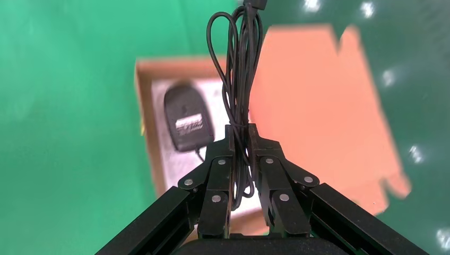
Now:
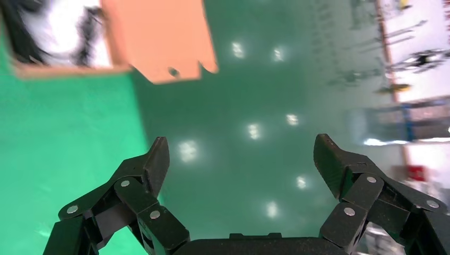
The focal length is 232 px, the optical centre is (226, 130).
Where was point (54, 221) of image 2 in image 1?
out of view
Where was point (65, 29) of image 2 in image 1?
hidden
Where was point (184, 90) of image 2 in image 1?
hidden
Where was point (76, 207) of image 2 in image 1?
on the gripper
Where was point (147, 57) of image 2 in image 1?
hidden
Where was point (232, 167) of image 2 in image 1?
out of view
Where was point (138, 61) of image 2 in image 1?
hidden
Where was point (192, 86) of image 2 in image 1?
hidden
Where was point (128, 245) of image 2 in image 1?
out of view
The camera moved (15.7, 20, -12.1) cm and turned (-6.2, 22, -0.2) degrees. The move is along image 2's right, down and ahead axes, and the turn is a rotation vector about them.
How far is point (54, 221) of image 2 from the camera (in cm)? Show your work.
Match in image 1: out of view, so can't triangulate
Estimated depth: about 38.9 cm
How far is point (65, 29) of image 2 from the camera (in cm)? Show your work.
Match in image 1: hidden, so can't triangulate
Estimated depth: about 42.9 cm
